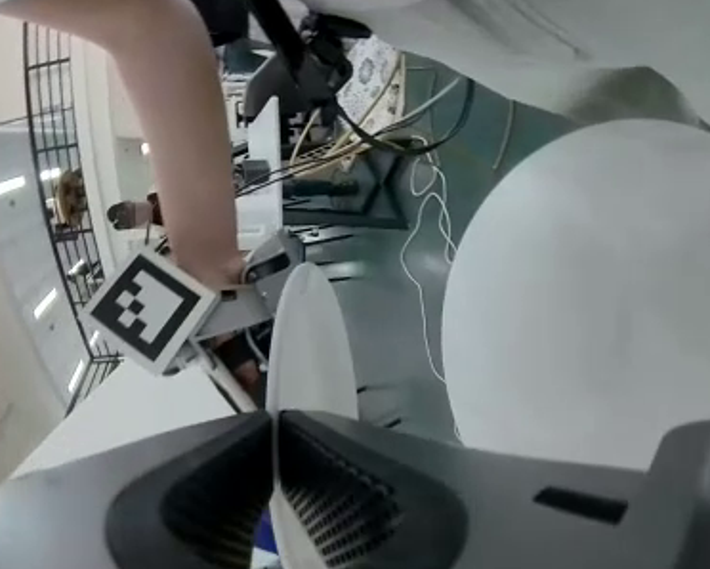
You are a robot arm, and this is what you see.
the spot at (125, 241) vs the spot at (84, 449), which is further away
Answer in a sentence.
The spot at (125, 241) is the more distant one.
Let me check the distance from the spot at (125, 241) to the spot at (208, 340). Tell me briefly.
Around 4.60 m, point to point.
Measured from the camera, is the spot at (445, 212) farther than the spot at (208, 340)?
Yes.
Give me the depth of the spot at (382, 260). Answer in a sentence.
That's 1.90 m.
